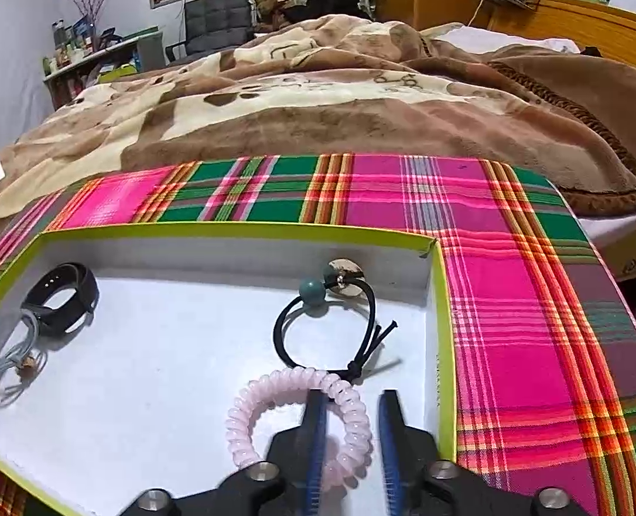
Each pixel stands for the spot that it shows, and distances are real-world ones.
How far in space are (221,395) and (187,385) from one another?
0.018 meters

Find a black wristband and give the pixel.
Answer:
(62, 299)

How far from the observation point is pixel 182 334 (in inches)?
6.77

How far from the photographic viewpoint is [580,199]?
1.379ft

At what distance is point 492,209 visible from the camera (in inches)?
9.52

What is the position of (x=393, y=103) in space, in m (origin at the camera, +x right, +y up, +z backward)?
(0.130, 0.284, -0.601)

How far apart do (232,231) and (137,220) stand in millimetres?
129

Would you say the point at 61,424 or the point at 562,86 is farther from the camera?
the point at 562,86

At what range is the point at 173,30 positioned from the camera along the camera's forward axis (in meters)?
1.978

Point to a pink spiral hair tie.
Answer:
[259,393]

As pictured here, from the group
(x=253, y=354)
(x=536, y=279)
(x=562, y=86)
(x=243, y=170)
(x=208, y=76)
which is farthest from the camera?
(x=208, y=76)

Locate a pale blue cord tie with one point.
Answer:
(16, 364)

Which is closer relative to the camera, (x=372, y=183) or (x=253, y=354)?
(x=253, y=354)

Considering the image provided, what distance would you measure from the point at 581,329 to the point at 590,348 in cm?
1.3

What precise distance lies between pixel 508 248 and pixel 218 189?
0.728 feet

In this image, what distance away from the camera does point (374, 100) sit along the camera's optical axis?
0.615m

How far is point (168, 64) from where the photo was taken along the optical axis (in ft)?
5.965

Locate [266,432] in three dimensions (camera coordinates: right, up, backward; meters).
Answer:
(-0.021, -0.067, -0.128)

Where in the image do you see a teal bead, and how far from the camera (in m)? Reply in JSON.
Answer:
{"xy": [313, 292], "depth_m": 0.173}

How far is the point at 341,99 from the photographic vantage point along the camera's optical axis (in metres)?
0.623

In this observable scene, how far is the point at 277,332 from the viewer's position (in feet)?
0.535
